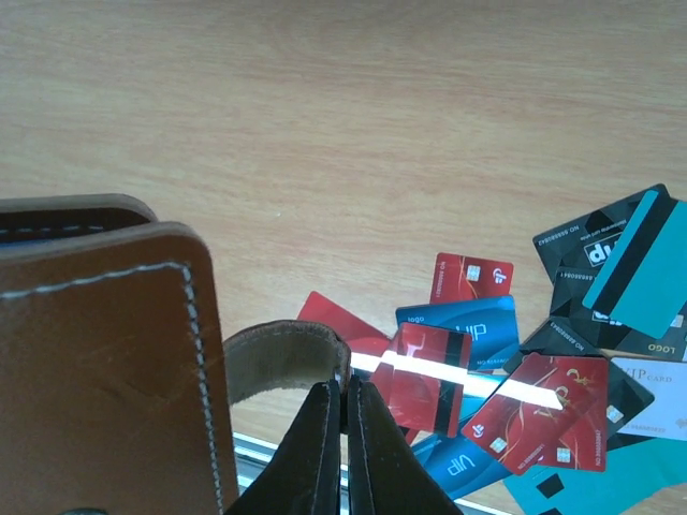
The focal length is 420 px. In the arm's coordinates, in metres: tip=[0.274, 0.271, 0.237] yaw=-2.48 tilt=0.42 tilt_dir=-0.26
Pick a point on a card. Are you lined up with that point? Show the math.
Card: pixel (464, 278)
Going straight down, the gripper lands at: (424, 265)
Gap right in the picture ≈ 0.028 m
Gap up in the picture ≈ -0.009 m
Picture right, in the arm's axes = (cos(yaw), sin(yaw)) = (cos(-2.48), sin(-2.48)) = (-0.789, -0.614)
Picture up, in the arm's axes = (-sin(yaw), cos(yaw)) = (0.614, -0.789)
Move = gap right × picture right + gap up × picture up = 0.028 × (-0.789, -0.614) + (-0.009) × (0.614, -0.789) = (-0.028, -0.010) m
Target = tip + move = (0.274, 0.271) + (-0.028, -0.010) = (0.246, 0.261) m
Distance to move = √((-0.028)² + (-0.010)²) = 0.030 m
Lined up (within 0.02 m)? 0.030 ≥ 0.02, so no
